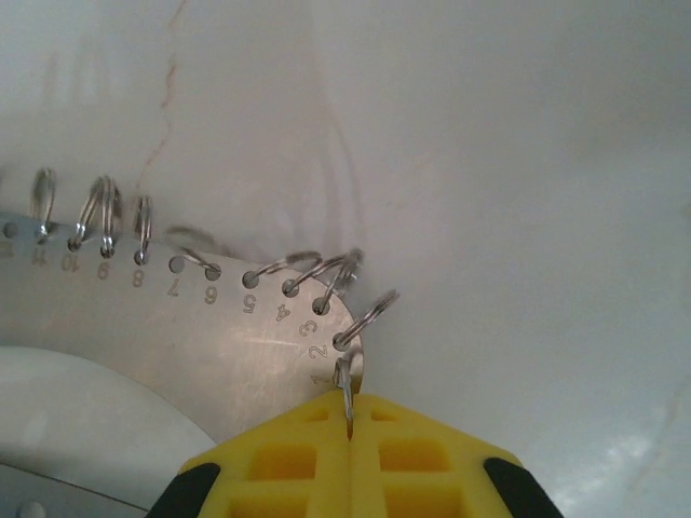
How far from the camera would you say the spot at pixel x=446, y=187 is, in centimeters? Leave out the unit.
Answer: 12.7
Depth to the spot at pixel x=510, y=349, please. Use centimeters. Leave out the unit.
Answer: 12.0
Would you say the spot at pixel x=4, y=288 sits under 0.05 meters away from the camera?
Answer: no
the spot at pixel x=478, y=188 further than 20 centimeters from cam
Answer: no
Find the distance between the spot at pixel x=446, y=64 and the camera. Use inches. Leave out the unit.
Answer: 5.2
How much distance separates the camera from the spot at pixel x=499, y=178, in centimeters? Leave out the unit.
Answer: 12.7
